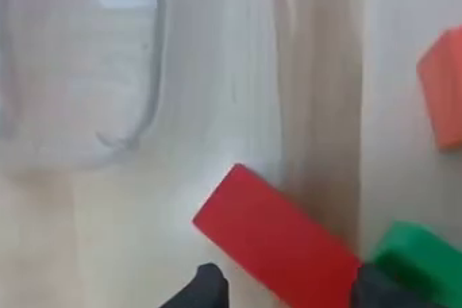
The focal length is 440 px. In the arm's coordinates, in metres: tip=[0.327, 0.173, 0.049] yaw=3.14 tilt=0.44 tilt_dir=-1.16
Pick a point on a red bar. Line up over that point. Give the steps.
Red bar: pixel (283, 262)
Where the gripper would land: (292, 283)
Offset right in the image: about -0.002 m
Offset up in the image: about 0.005 m
Image right, in the arm's axes = (cos(yaw), sin(yaw)) = (cos(3.14), sin(3.14)) = (-1.000, 0.002)
Image up, in the arm's axes = (-sin(yaw), cos(yaw)) = (-0.002, -1.000)
Move = offset right * image right + offset up * image up = -0.002 * (-1.000, 0.002) + 0.005 * (-0.002, -1.000) = (0.002, -0.005) m
New position = tip + move = (0.327, 0.173) + (0.002, -0.005) = (0.329, 0.168) m
Length of the move = sqrt(0.002^2 + (-0.005)^2) = 0.005 m
Lined up before moving (within 0.02 m)? 0.005 < 0.02, so yes
